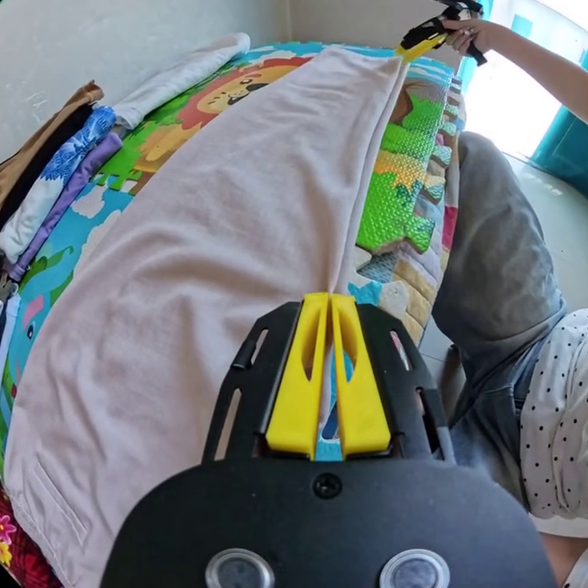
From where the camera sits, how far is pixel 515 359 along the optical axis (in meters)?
0.33

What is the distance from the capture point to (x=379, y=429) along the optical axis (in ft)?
0.20

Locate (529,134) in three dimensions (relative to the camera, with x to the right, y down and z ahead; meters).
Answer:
(1.667, -1.198, 1.012)

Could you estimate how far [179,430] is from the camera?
201 millimetres

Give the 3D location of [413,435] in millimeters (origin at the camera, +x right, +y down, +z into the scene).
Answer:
(32, 40, 57)

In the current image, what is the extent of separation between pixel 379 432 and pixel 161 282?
0.836 ft

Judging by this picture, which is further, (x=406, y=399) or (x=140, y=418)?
(x=140, y=418)

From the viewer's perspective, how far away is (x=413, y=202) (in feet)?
0.82

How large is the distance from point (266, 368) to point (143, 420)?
0.21m

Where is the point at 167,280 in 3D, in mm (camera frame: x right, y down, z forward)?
(-135, -14, 246)

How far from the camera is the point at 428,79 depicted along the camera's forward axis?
0.38 meters

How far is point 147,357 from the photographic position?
0.739 feet

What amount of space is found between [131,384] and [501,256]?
554 mm

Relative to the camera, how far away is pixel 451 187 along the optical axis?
0.32 metres

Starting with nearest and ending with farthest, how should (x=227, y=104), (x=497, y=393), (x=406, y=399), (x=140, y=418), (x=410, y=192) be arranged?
1. (x=406, y=399)
2. (x=140, y=418)
3. (x=410, y=192)
4. (x=497, y=393)
5. (x=227, y=104)

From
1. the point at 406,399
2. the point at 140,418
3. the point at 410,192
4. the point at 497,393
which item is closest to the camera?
the point at 406,399

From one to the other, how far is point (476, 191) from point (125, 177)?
0.64 meters

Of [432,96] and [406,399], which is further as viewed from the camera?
[432,96]

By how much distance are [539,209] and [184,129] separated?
6.017 feet

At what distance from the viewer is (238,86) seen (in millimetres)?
457

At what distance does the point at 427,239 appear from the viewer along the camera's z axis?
23.1 centimetres

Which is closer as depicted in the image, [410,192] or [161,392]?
[161,392]

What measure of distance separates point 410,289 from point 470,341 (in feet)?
0.97
